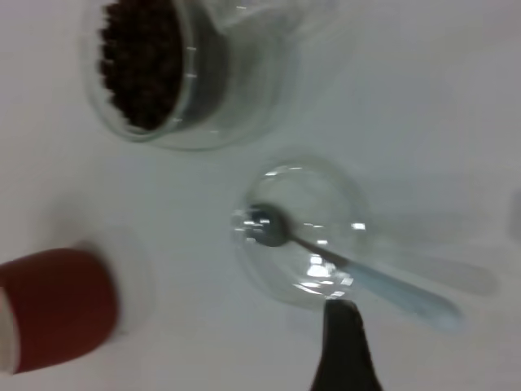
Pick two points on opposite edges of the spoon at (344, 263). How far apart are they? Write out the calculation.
True size ≈ 13.7 cm
Endpoints: (249, 216), (461, 322)
Apparent size = √((461 − 249)² + (322 − 216)²) = 237 px
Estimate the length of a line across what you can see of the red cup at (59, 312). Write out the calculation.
True size ≈ 9.2 cm
Endpoints: (59, 249), (59, 363)
Apparent size = 363 − 249 = 114 px
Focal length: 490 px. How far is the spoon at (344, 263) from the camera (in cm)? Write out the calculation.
Distance from the camera = focal length × true size ÷ apparent size = 490 × 13.7 ÷ 237 = 28.3 cm
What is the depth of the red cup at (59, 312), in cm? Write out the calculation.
Distance from the camera = focal length × true size ÷ apparent size = 490 × 9.2 ÷ 114 = 39.5 cm
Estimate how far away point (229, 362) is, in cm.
35.4
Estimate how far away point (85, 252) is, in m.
0.45
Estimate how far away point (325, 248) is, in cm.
29.2
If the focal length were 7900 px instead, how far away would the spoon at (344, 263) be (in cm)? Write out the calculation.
Distance from the camera = focal length × true size ÷ apparent size = 7900 × 13.7 ÷ 237 = 456.7 cm
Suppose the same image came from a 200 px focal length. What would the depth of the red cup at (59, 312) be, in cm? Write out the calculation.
Distance from the camera = focal length × true size ÷ apparent size = 200 × 9.2 ÷ 114 = 16.1 cm
